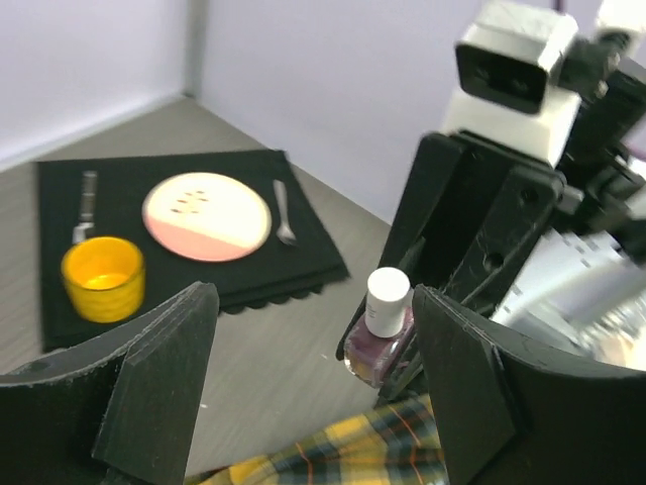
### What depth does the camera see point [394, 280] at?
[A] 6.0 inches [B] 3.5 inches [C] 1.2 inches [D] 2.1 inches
[A]

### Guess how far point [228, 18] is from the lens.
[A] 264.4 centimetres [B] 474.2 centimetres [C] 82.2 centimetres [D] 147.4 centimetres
[C]

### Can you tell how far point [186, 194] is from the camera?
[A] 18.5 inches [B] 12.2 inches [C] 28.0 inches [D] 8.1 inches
[C]

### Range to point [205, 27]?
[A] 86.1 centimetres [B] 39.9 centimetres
[A]

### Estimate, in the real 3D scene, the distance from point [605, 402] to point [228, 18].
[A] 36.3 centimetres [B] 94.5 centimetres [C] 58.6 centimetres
[B]

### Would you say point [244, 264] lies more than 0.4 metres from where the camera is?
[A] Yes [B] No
[A]

